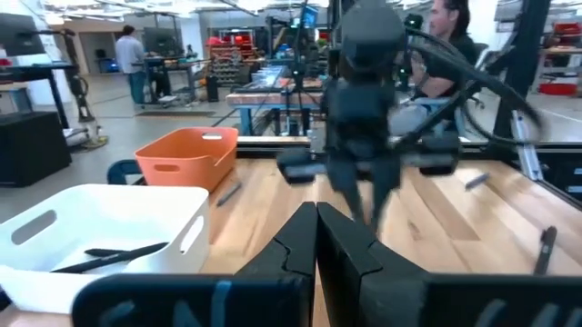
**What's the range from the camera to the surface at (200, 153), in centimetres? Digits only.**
68.9

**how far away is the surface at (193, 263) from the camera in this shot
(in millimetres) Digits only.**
329

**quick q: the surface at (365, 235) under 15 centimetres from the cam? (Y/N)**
Y.

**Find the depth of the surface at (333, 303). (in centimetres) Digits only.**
7.9

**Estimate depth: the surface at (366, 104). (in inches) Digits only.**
10.9

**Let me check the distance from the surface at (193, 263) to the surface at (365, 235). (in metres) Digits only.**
0.299

